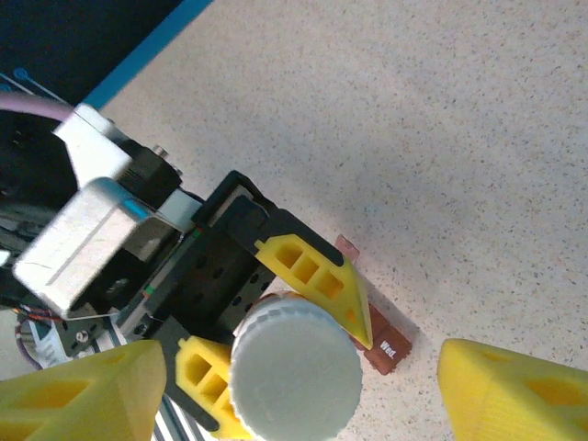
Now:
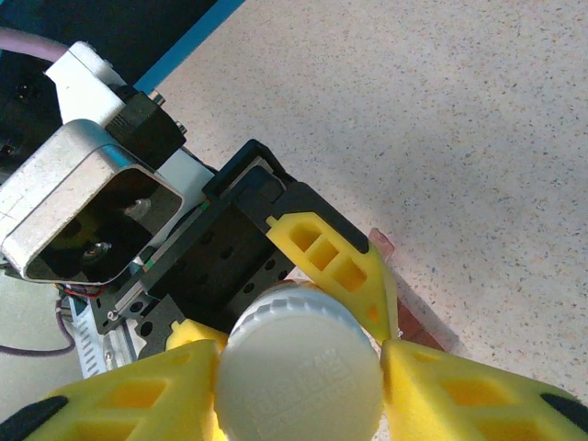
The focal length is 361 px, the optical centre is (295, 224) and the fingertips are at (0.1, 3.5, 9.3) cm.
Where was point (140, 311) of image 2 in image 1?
[142, 333]
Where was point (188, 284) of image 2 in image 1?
[185, 304]
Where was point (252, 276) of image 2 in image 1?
[239, 290]
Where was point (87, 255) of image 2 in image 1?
[109, 292]
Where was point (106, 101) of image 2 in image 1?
[115, 157]
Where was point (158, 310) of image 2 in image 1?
[164, 331]
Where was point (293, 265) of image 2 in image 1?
[275, 277]
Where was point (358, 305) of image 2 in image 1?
[338, 309]
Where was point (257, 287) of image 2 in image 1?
[244, 299]
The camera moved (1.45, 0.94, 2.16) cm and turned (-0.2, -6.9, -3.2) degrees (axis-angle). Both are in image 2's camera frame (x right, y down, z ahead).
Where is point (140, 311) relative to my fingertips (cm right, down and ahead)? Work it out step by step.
In image 1: (142, 333)
Lens distortion: small
With the camera's turn undone = (142, 333) rotated by (0.2, 6.9, 3.2) degrees = (186, 320)
Disparity in x = 186 - 140 = 46 px
Pixels from centre = 186 - 295 = -109 px
Depth = (focal length * move right - pixels from centre * move ahead) / disparity = (361 * 1.45 - (-109) * 2.16) / 46 = (523.45 - (-235.44)) / 46 = 758.89 / 46 = 16.5 cm
Right of the camera = (x - centre x) * depth / focal length = (140 - 295) * 16.5 / 361 = -7.1 cm
Down from the camera = (y - centre y) * depth / focal length = (311 - 224) * 16.5 / 361 = 4.0 cm
Offset = (right, down, depth) - fingertips = (-7.1, 4.0, 16.5) - (0.1, 3.5, 9.3) = (-7.2, 0.5, 7.2) cm
Between the fingers? no
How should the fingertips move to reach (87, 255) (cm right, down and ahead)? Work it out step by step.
In image 1: (109, 292)
Lens distortion: small
With the camera's turn undone = (109, 292) rotated by (0.2, 6.9, 3.2) degrees = (158, 278)
Disparity in x = 158 - 87 = 71 px
Pixels from centre = 158 - 295 = -137 px
Depth = (focal length * move right - pixels from centre * move ahead) / disparity = (361 * 1.45 - (-137) * 2.16) / 71 = (523.45 - (-295.92)) / 71 = 819.37 / 71 = 11.5 cm
Right of the camera = (x - centre x) * depth / focal length = (87 - 295) * 11.5 / 361 = -6.6 cm
Down from the camera = (y - centre y) * depth / focal length = (255 - 224) * 11.5 / 361 = 1.0 cm
Offset = (right, down, depth) - fingertips = (-6.6, 1.0, 11.5) - (0.1, 3.5, 9.3) = (-6.7, -2.5, 2.2) cm
Between the fingers? no
